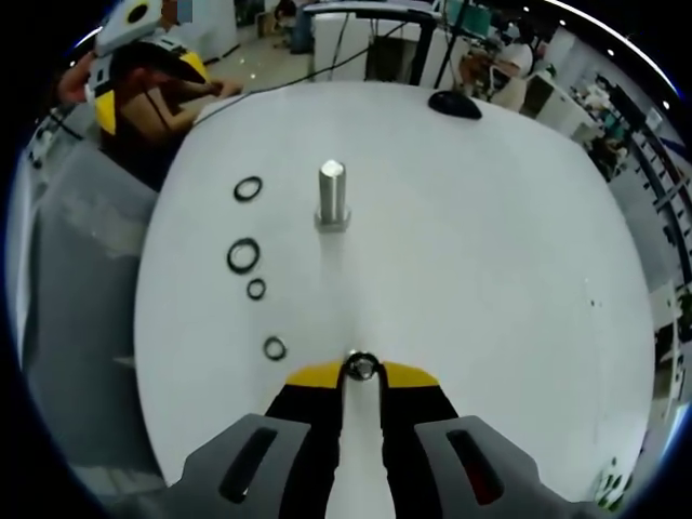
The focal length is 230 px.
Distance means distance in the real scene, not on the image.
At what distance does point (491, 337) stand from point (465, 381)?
47mm

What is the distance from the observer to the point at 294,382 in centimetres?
8.1

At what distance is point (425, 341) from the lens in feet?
0.567

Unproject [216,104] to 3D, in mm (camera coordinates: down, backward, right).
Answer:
(-308, -303, -263)

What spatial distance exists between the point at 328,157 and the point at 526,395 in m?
0.338

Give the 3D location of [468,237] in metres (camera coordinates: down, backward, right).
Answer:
(-0.028, -0.215, 0.119)

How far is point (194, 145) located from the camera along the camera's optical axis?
0.828 feet

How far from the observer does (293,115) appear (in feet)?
0.916

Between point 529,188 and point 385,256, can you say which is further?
point 529,188

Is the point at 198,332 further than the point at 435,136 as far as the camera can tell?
No

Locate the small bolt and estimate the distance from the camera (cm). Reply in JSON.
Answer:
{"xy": [362, 367], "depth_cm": 12.3}

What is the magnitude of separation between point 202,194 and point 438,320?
0.281 m

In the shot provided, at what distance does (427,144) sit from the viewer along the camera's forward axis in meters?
0.269

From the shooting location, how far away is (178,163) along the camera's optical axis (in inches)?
9.36

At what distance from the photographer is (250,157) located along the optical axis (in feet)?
0.788

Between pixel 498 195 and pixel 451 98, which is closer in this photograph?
pixel 498 195

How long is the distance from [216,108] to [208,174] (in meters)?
0.202

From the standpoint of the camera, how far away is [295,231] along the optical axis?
203 mm
